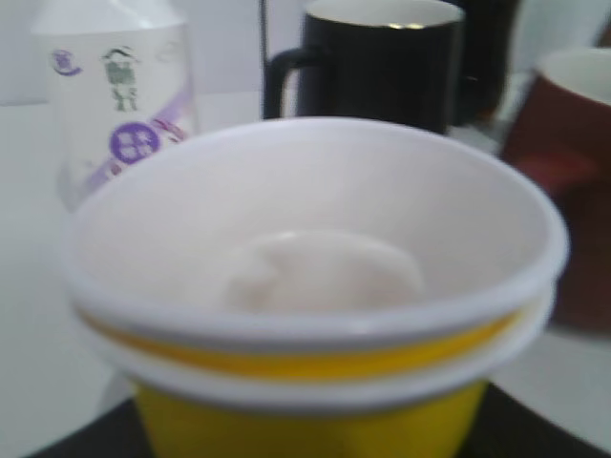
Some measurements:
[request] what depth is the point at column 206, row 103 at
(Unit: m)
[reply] 0.375 meters
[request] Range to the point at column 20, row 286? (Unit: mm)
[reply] 191 millimeters
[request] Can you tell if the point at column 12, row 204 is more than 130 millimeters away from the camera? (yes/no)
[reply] yes
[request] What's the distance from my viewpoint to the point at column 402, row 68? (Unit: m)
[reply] 0.219 meters
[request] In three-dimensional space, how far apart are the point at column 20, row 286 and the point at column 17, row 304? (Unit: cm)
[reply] 1.1 centimeters
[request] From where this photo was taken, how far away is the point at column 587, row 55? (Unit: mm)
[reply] 182 millimeters
